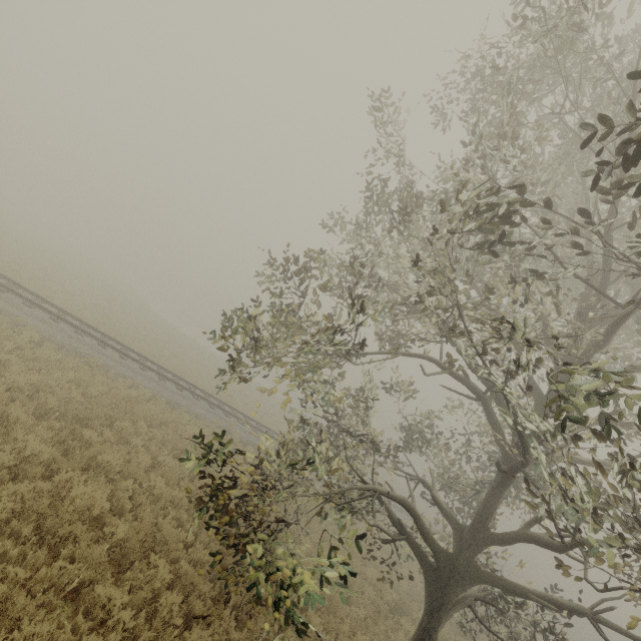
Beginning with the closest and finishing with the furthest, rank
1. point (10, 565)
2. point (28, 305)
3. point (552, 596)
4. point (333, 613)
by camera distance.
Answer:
point (10, 565), point (552, 596), point (333, 613), point (28, 305)

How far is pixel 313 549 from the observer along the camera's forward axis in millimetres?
11531

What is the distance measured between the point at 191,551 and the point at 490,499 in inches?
286

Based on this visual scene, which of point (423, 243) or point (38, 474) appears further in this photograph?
point (423, 243)

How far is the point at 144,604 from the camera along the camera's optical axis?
574cm

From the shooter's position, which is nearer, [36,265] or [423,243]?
[423,243]

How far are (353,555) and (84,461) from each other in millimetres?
11229

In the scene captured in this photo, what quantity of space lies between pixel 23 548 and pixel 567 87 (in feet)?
40.1

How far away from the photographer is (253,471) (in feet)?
18.5

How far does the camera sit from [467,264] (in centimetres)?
1018

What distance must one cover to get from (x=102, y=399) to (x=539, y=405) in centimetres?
1316

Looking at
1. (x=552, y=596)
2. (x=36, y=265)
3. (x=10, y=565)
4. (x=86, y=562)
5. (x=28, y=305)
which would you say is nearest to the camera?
(x=10, y=565)

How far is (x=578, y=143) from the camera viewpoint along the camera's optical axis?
893 centimetres

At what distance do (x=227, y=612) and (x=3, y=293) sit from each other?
14.8 metres

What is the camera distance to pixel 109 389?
42.0ft

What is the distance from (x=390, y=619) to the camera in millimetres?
11352

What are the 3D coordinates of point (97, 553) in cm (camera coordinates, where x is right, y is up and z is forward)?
(-395, -413, 568)

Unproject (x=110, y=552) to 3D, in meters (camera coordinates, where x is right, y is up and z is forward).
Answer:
(-4.09, -4.52, 6.24)

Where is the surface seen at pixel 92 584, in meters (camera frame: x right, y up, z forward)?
(-3.98, -4.61, 5.60)

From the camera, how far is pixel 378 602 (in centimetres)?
1085

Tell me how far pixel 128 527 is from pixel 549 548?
879cm
